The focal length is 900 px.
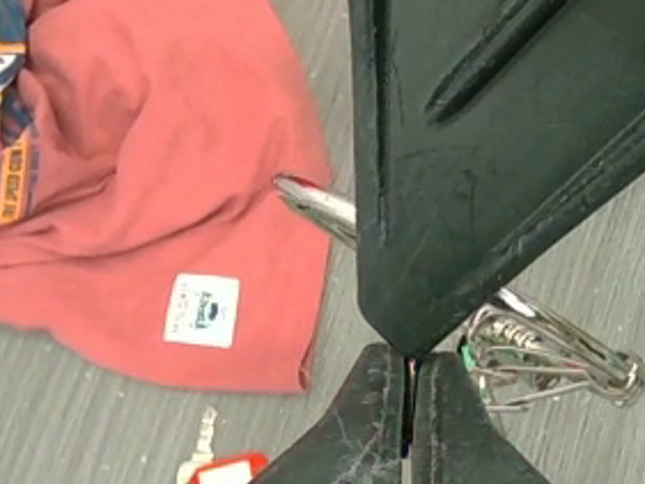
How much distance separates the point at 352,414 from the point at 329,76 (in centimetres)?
46.8

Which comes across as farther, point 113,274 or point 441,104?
point 113,274

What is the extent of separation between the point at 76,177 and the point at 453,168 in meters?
0.470

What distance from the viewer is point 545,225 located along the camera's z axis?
117 mm

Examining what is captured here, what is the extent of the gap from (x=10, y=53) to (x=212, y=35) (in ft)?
0.407

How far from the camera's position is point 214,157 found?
21.18 inches

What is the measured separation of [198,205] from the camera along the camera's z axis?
21.23 inches

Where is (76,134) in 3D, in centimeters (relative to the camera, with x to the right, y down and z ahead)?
(-14.9, -6.6, 57.1)

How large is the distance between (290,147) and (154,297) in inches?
4.73

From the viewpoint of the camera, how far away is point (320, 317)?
516mm

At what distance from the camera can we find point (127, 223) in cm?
55.1

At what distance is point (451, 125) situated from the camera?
11.8 centimetres

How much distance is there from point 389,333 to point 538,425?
0.351 metres

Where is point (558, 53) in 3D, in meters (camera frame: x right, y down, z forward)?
(0.029, -0.023, 0.110)

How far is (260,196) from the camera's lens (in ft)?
1.750

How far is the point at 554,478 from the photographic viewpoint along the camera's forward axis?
44.7 cm

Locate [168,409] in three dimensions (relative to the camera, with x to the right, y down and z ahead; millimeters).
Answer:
(-88, 98, 533)

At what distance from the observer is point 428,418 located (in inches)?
4.17
